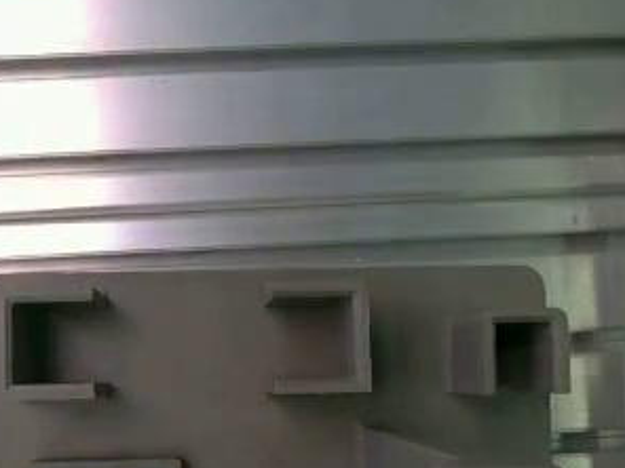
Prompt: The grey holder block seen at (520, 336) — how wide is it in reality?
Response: Around 47 mm.

